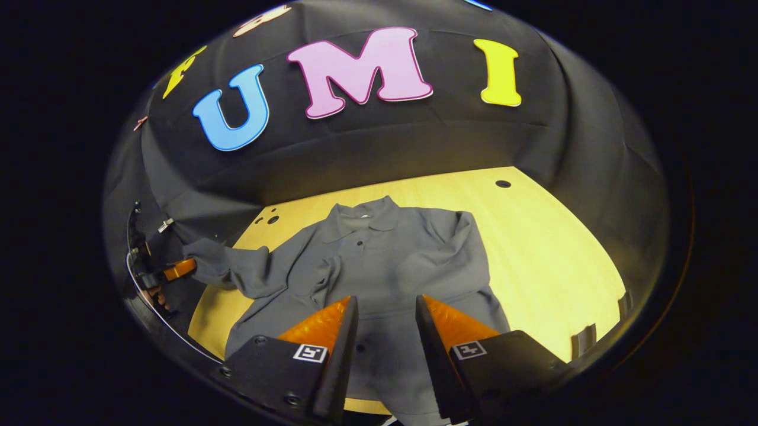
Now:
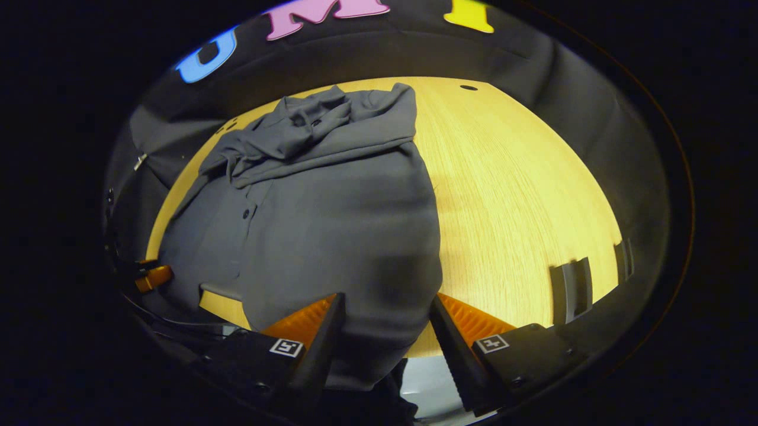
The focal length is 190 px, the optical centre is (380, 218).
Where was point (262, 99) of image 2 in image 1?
[303, 191]
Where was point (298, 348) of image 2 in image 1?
on the gripper
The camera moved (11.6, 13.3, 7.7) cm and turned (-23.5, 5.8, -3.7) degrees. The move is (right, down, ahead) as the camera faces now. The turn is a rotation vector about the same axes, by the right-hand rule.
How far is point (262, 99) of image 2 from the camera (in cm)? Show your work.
Same point in image 1: (303, 191)
Lens distortion: too large to triangulate
Estimated depth ≈ 50.2 cm
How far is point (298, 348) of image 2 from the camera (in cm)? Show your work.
Same point in image 1: it moves with the camera, so can't triangulate
Estimated depth ≈ 6.0 cm
